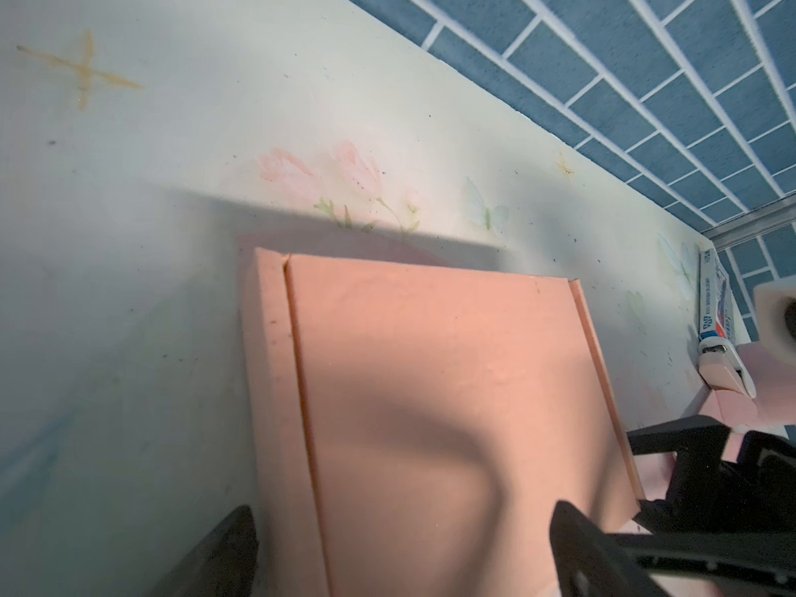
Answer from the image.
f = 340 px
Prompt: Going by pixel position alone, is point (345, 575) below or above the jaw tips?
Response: Below.

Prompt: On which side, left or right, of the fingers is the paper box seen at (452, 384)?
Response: Right.

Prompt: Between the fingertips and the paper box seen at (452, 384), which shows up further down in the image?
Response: The fingertips.

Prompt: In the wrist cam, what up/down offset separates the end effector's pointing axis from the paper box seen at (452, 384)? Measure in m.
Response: Up by 0.022 m.

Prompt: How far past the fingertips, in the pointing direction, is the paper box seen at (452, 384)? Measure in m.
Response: 0.027 m.

